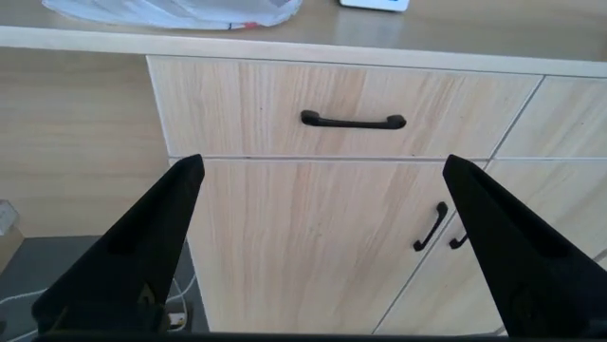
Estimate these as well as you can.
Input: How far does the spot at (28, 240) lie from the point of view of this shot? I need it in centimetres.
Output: About 115.4 cm
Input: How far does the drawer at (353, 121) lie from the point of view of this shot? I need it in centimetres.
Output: About 39.7 cm
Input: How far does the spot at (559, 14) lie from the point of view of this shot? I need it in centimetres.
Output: About 45.2 cm
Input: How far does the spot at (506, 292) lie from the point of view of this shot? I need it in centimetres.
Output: About 8.8 cm
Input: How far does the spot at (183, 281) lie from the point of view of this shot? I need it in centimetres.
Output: About 108.0 cm
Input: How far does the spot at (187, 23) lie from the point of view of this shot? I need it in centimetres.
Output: About 28.7 cm
